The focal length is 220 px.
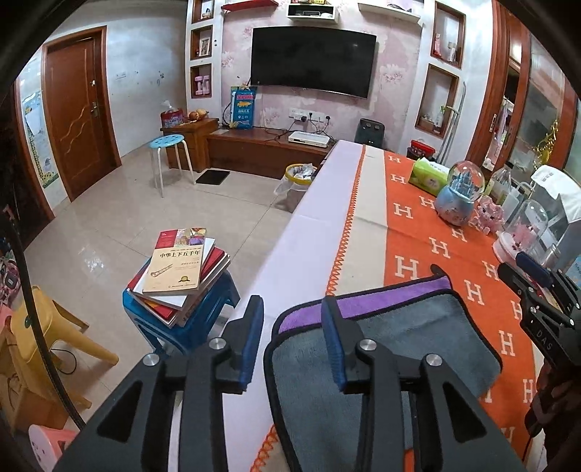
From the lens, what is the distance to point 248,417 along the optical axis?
0.167 m

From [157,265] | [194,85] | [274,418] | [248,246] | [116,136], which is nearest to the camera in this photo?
[274,418]

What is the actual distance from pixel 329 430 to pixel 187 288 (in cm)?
42.3

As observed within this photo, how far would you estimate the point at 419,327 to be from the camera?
0.236 m

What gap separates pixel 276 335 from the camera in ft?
0.755

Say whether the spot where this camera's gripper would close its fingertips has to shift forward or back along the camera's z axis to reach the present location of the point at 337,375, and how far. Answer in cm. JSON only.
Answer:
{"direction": "back", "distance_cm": 5.7}

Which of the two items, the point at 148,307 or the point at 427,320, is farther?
the point at 148,307

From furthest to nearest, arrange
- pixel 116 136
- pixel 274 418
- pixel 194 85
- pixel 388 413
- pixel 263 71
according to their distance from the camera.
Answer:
pixel 116 136
pixel 194 85
pixel 263 71
pixel 274 418
pixel 388 413

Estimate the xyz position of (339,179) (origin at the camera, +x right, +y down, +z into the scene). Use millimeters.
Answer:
(122, -161, 512)

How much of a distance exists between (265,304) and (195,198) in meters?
1.705

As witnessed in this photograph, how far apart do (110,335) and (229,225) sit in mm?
1064

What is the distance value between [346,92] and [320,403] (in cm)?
206.1

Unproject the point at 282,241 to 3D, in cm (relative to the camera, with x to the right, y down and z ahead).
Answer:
(-1.1, -0.6, 34.6)

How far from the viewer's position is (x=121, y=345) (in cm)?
82.5

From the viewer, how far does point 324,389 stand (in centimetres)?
18.4

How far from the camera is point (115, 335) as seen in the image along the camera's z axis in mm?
853

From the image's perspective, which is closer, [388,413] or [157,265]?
[388,413]

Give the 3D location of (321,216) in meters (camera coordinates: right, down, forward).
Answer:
(0.058, -0.053, 0.399)

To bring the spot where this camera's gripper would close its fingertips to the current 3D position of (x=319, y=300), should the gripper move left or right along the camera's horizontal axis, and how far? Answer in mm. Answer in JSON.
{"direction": "right", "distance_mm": 38}

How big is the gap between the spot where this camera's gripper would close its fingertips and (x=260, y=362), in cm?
12.4

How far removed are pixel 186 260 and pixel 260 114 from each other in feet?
6.588

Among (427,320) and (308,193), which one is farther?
(308,193)

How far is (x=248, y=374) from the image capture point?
0.073 meters

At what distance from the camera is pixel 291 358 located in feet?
0.684

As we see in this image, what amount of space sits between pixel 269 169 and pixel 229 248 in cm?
94.9

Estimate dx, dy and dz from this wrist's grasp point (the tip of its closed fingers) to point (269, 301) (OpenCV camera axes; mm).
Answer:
(-23, 34, 137)

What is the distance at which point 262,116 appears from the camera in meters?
2.002
